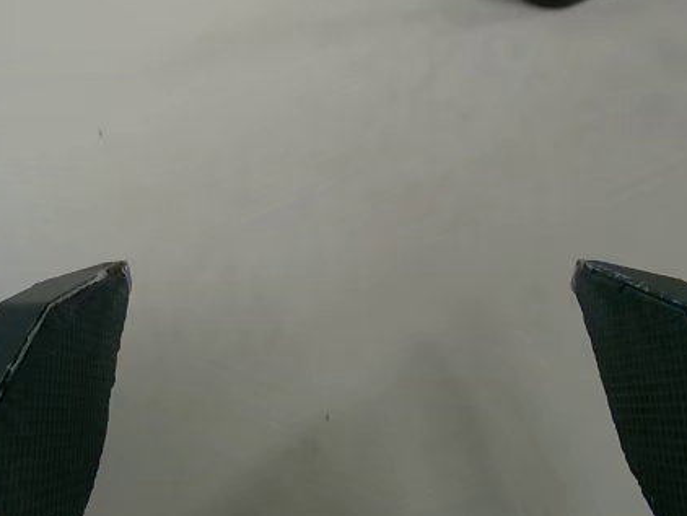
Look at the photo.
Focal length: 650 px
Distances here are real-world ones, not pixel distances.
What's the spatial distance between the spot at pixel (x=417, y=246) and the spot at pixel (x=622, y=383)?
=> 65 mm
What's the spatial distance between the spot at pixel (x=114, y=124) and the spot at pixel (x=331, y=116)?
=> 64 mm
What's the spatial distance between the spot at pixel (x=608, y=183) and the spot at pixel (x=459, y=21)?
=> 77 mm
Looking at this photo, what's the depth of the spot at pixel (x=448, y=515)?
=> 112 mm
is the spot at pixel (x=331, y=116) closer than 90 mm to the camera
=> No
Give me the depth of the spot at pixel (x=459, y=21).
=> 201 mm
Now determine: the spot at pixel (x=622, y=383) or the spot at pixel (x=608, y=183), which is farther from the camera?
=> The spot at pixel (x=608, y=183)
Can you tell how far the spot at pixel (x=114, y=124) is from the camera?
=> 185 mm
